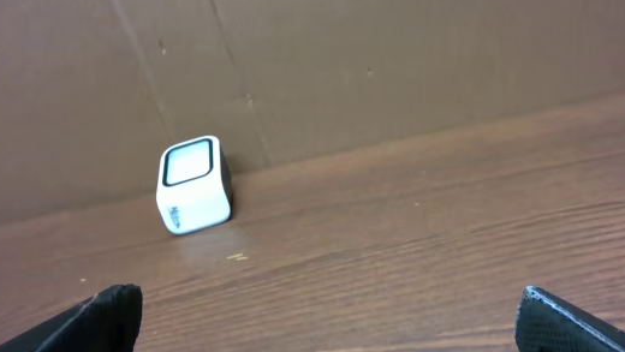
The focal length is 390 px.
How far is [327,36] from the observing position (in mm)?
565

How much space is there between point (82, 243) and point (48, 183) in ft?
0.665

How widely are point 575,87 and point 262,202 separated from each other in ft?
1.631

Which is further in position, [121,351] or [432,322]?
[432,322]

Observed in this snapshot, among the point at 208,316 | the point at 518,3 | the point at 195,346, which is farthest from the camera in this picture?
the point at 518,3

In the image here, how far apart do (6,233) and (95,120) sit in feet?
0.925

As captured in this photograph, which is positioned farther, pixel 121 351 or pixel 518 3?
pixel 518 3

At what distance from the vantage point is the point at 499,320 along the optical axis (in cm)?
29.0

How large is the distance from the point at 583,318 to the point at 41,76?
0.764 meters

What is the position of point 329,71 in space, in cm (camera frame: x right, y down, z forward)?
(2.7, -15.9, 58.8)

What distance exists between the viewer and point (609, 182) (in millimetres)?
392

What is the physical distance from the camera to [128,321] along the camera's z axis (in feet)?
0.308

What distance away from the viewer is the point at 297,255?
430 mm

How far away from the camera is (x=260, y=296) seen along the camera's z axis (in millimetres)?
389

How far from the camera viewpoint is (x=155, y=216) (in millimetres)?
617

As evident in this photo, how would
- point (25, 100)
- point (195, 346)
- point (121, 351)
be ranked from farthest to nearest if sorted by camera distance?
point (25, 100)
point (195, 346)
point (121, 351)

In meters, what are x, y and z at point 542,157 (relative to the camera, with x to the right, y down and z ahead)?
(0.282, -0.022, 0.465)

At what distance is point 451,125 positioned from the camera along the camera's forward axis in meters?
0.610

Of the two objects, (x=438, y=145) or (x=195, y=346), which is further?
(x=438, y=145)

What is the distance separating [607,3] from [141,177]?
773mm

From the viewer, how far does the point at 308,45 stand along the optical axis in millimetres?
573

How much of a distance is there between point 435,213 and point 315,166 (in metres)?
0.241

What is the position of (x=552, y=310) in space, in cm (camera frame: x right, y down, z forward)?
(5.0, 2.8, 7.9)
